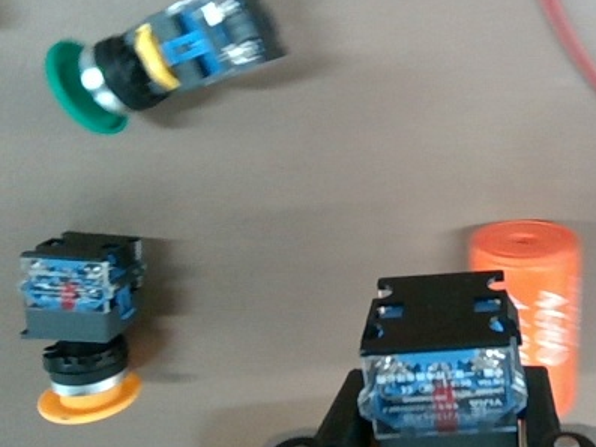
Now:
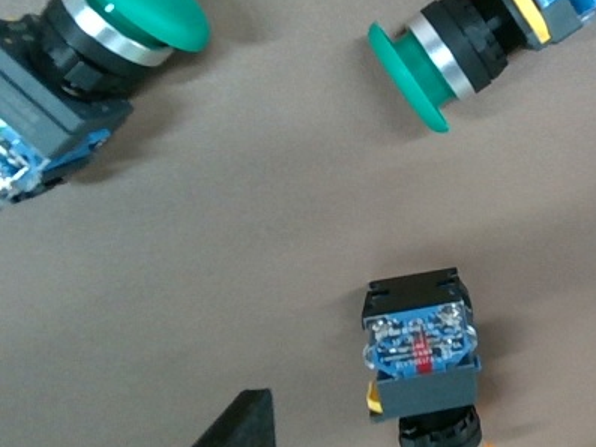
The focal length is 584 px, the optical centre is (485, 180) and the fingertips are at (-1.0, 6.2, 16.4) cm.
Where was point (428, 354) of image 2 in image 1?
[71, 296]
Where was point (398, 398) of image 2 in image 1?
[42, 324]
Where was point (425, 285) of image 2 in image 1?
[92, 244]
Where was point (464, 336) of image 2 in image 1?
[103, 290]
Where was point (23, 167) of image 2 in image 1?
out of view
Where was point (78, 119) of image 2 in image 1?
out of view
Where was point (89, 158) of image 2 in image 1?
out of view
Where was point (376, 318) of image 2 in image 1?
[32, 259]
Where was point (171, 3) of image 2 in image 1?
out of view
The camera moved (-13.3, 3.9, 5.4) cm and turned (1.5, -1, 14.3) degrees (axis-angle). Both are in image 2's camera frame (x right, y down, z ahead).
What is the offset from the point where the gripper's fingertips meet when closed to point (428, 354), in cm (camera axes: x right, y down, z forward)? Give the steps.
In image 1: (71, 296)
Lens distortion: small
Corrected for the turn = (71, 296) rotated by (-1.5, 1, -14.3) degrees = (126, 408)
Parallax in x = 126 − 428 = -302 px
Pixels from centre = 126 − 485 = -359 px
Depth = (focal length × move right − pixels from centre × move ahead) / parallax = (584 × (-13.3) − (-359) × 5.4) / (-302) = (-7767.2 − (-1938.6)) / (-302) = -5828.6 / (-302) = 19.3 cm
Right of the camera = (x − centre x) × depth / focal length = (428 − 485) × 19.3 / 584 = -1.9 cm
Down from the camera = (y − centre y) × depth / focal length = (354 − 180) × 19.3 / 584 = 5.8 cm
From the fingertips = (right, down, depth) − fingertips = (-1.9, 5.8, 19.3) − (-1.0, 6.2, 16.4) = (-0.9, -0.4, 2.9) cm
Is that point where the fingertips would close? no
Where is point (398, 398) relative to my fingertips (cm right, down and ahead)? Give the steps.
In image 1: (42, 324)
Lens distortion: small
Corrected for the turn = (42, 324) rotated by (-1.5, 1, -14.3) degrees = (105, 442)
Parallax in x = 105 − 398 = -293 px
Pixels from centre = 105 − 485 = -380 px
Depth = (focal length × move right − pixels from centre × move ahead) / parallax = (584 × (-13.3) − (-380) × 5.4) / (-293) = (-7767.2 − (-2052)) / (-293) = -5715.2 / (-293) = 19.5 cm
Right of the camera = (x − centre x) × depth / focal length = (398 − 485) × 19.5 / 584 = -2.9 cm
Down from the camera = (y − centre y) × depth / focal length = (398 − 180) × 19.5 / 584 = 7.3 cm
From the fingertips = (right, down, depth) − fingertips = (-2.9, 7.3, 19.5) − (-1.0, 6.2, 16.4) = (-1.9, 1.1, 3.1) cm
Is that point where the fingertips would close? no
